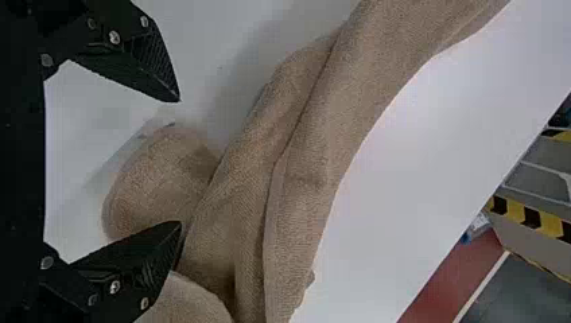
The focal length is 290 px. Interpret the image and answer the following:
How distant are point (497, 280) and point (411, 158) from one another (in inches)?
118.56

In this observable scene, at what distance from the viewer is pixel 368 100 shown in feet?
0.972

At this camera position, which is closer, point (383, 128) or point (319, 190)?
point (319, 190)

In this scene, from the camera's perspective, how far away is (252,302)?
0.286 m

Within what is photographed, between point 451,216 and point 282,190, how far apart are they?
1.038 feet

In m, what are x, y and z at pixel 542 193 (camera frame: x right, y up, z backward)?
(1.560, -0.203, -1.793)

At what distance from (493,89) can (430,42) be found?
0.616 ft

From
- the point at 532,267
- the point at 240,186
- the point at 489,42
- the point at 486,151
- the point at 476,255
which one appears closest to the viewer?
the point at 240,186

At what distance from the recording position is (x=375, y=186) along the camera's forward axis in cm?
35.8

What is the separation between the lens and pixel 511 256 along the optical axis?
2582 millimetres

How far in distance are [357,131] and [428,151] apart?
14.8 centimetres

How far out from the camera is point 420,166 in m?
0.388

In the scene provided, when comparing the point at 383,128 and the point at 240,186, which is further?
the point at 383,128

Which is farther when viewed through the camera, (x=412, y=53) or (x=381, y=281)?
(x=381, y=281)

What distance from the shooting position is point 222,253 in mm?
286

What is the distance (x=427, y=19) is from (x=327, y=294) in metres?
0.337

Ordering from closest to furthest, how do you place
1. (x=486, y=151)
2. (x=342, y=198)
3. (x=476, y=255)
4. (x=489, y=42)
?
(x=342, y=198) → (x=489, y=42) → (x=486, y=151) → (x=476, y=255)

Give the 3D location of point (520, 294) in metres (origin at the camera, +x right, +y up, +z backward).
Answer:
(2.351, -1.366, -2.956)

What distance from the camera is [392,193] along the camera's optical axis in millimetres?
375

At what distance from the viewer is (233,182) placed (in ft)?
0.900

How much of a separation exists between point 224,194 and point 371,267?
23.8 cm

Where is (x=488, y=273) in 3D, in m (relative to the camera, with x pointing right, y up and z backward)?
(1.698, -0.974, -2.481)

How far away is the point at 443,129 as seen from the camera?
390mm
